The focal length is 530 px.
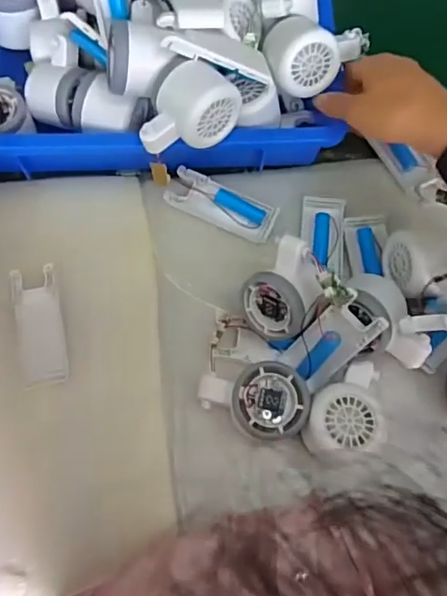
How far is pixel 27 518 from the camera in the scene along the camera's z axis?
0.404m

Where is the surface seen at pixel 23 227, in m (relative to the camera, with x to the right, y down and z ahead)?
(-0.180, -0.064, 0.460)

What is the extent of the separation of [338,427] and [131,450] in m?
0.164

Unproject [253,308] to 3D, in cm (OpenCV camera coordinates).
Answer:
(2.4, 0.8, 44.0)

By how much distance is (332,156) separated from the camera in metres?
0.519

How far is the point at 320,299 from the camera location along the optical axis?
39.0 cm

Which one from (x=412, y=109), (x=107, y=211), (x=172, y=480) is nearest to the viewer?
(x=412, y=109)

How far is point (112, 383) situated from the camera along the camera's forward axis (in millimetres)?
444

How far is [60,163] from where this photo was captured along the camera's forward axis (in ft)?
1.594

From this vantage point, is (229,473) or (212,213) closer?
(229,473)

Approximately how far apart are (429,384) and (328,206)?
179mm

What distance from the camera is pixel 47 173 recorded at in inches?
19.75

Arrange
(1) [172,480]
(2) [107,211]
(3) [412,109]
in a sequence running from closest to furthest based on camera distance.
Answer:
1. (3) [412,109]
2. (1) [172,480]
3. (2) [107,211]

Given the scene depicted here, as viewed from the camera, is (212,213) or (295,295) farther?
(212,213)

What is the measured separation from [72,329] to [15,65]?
12.62 inches

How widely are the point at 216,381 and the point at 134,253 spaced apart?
139 mm

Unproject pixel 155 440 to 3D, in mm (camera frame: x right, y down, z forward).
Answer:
(-57, 115, 436)

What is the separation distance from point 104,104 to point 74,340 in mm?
207

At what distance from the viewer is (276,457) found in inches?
17.29

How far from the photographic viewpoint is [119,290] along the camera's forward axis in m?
0.467

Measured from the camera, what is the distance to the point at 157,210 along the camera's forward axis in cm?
48.8

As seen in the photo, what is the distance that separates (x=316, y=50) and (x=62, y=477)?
0.401 m

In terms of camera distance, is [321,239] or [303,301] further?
[321,239]
